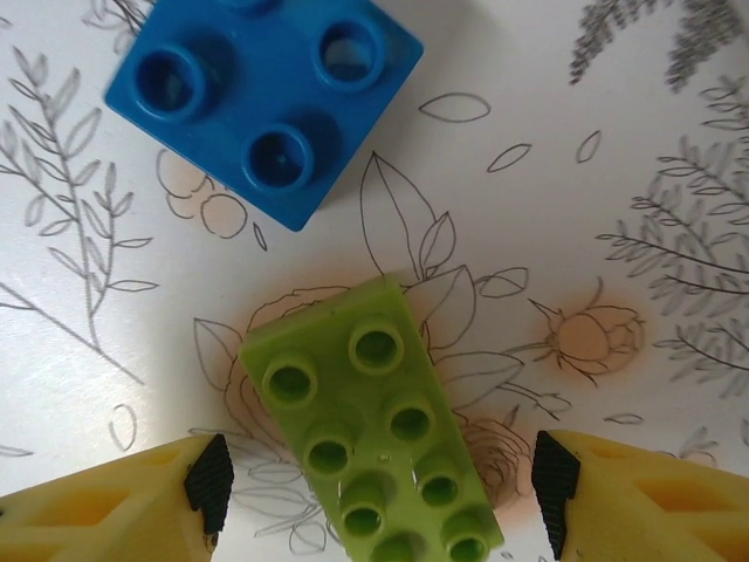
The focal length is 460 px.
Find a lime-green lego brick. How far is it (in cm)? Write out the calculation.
Pixel: (342, 371)
Opposite edges: (304, 471), (450, 410)
Apparent size = sqrt((450 - 304)^2 + (471 - 410)^2) = 158 px
Physical size: about 2.9 cm
Distance = focal length * physical size / apparent size = 460 * 2.9 / 158 = 8.4 cm
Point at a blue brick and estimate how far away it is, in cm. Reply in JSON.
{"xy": [266, 90], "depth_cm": 5.9}
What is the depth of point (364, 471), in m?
0.089
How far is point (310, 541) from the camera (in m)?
0.105
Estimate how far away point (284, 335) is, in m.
0.081
